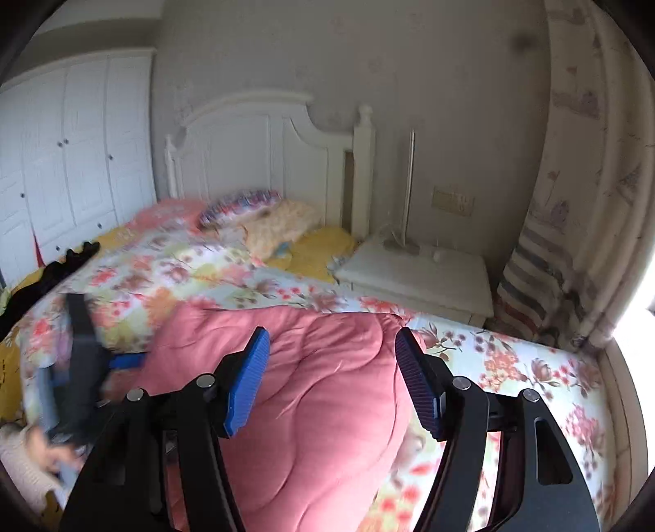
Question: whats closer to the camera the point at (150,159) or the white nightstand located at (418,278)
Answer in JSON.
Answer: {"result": "white nightstand located at (418,278)"}

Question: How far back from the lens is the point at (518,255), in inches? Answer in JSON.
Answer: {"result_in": 24.5}

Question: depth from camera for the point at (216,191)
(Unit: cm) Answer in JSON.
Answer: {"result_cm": 131.5}

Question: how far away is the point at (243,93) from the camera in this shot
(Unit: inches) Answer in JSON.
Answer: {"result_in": 38.4}

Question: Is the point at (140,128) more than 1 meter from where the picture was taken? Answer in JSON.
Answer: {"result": true}

